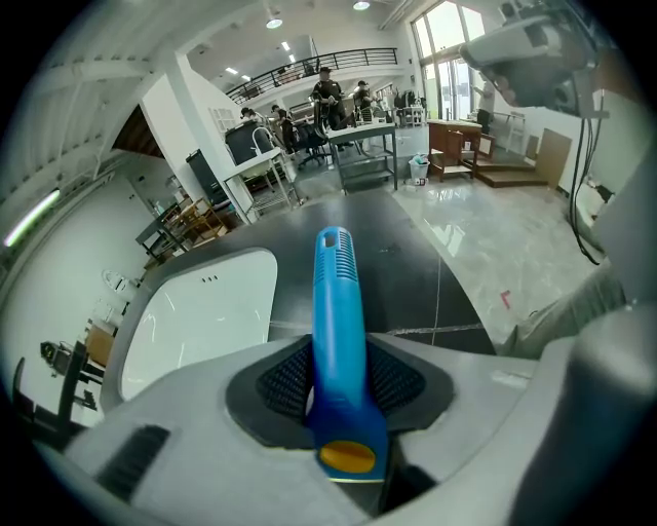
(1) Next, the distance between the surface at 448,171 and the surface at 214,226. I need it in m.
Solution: It's about 3.68 meters.
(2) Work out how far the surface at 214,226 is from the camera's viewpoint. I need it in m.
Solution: The depth is 2.17 meters.
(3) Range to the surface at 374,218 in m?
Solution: Depth: 0.22 meters.
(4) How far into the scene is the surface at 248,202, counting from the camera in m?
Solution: Close to 2.07 meters.
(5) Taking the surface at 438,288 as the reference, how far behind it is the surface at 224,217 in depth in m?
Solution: by 2.00 meters
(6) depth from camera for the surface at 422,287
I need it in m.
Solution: Its depth is about 0.13 meters.
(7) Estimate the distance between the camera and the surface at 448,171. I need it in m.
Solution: Around 1.71 meters.
